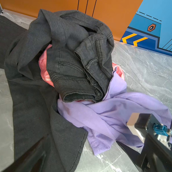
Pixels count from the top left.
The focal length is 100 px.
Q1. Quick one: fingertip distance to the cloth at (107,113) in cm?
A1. Around 17.9 cm, I'd say.

